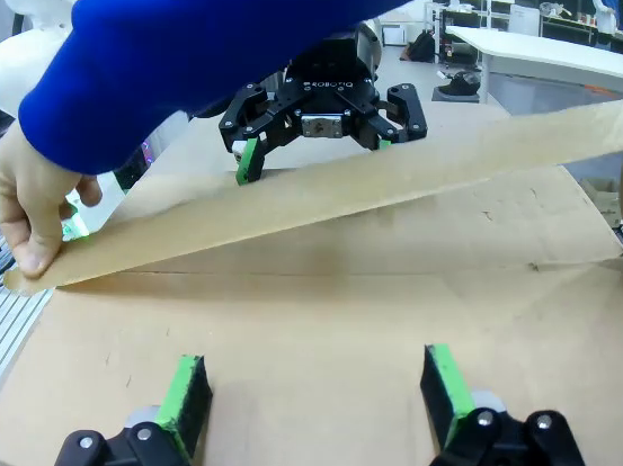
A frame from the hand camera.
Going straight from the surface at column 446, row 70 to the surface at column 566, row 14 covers 3.9 m.
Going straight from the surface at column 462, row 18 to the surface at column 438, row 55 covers 0.7 m.
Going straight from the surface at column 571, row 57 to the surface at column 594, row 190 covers 0.7 m.
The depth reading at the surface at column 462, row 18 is 4.3 m.
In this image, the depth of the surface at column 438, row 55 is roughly 4.2 m.
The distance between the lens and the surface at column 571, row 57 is 1.2 m.
